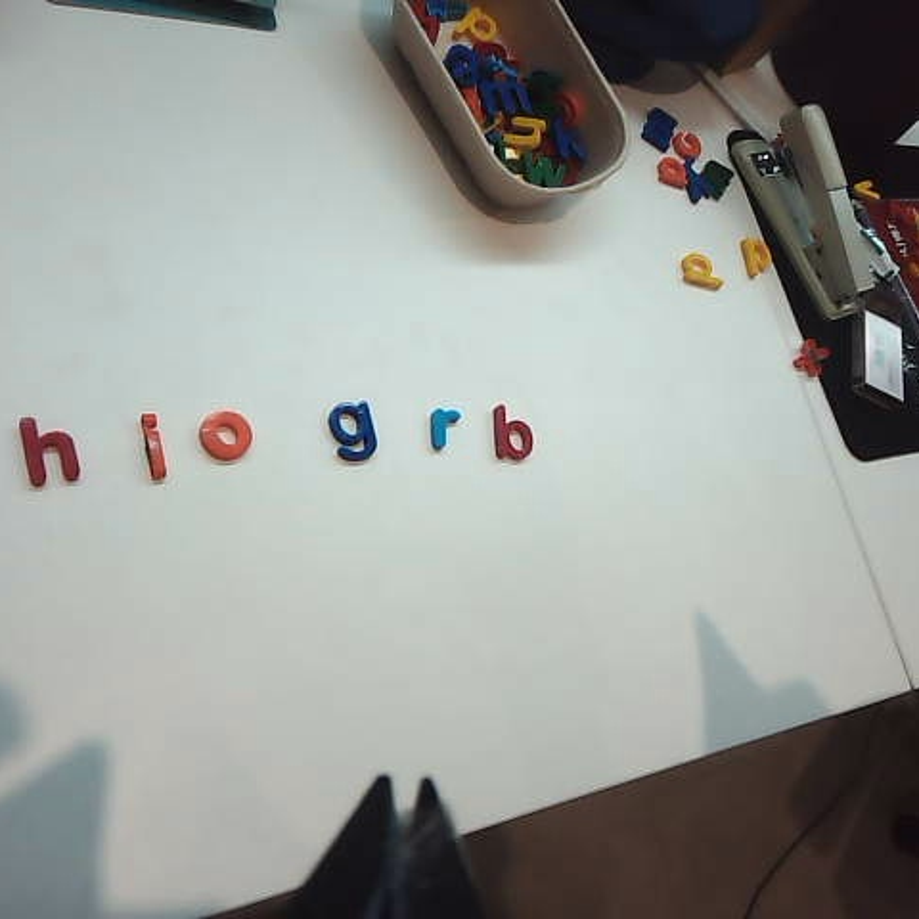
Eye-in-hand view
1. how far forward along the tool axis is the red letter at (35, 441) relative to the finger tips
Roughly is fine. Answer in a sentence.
Projected onto the approach axis, the distance from the fingertips to the red letter at (35, 441) comes to 11 in.
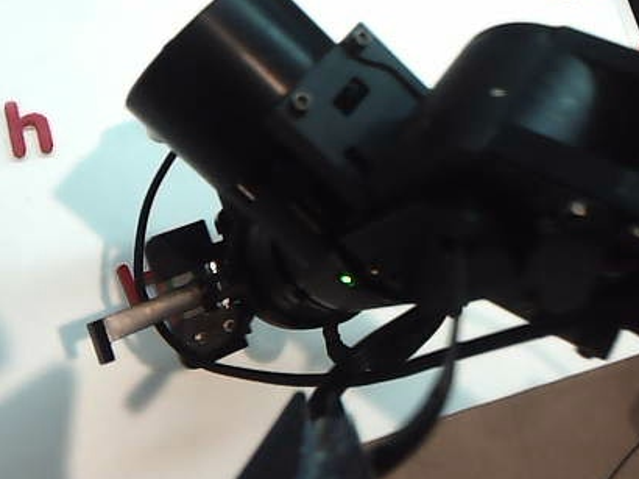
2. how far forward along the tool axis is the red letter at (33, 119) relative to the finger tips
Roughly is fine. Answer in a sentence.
Projected onto the approach axis, the distance from the fingertips to the red letter at (33, 119) comes to 11 in.
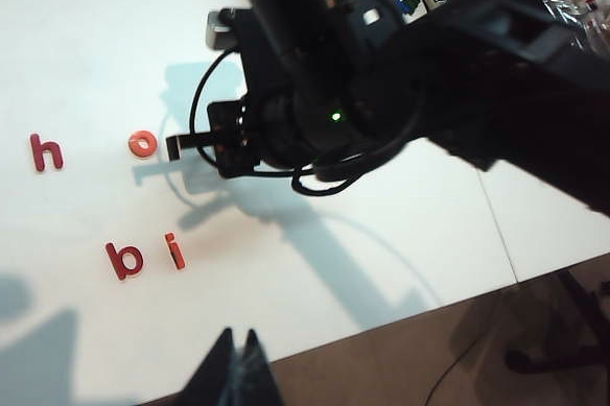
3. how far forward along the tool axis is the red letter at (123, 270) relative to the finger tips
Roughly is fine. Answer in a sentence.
Projected onto the approach axis, the distance from the fingertips to the red letter at (123, 270) comes to 9 in.
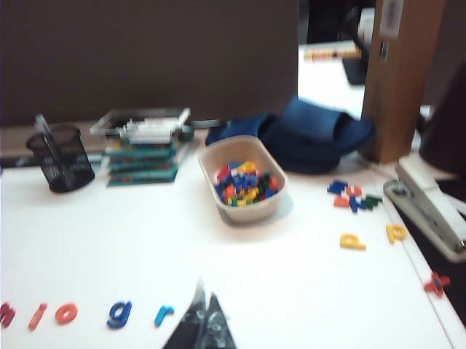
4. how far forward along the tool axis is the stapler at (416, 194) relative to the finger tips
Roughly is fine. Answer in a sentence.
Projected onto the approach axis, the distance from the fingertips to the stapler at (416, 194) comes to 12 in.
